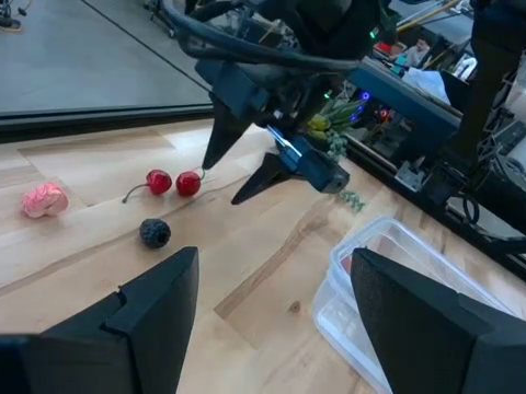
The left/right gap between the gripper fingers and the dark berry near (x=153, y=232) measures 8 centimetres to the left.
Along where the gripper points, the separation between its tips and the dark berry near (x=153, y=232) is 16 centimetres.
Only counting the approach direction, the pink berry near (x=44, y=199) is forward of the fingertip plane by 14 centimetres.
With respect to the fingers, the pink berry near (x=44, y=199) is located on the left.
